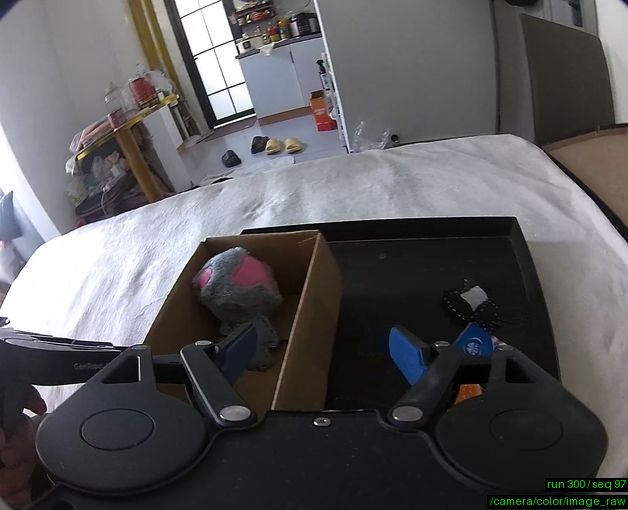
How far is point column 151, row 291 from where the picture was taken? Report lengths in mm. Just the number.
430
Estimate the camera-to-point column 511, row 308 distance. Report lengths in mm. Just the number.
261
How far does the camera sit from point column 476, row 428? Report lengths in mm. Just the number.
47
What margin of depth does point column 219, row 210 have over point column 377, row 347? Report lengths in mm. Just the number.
295
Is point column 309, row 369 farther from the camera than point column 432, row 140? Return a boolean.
false
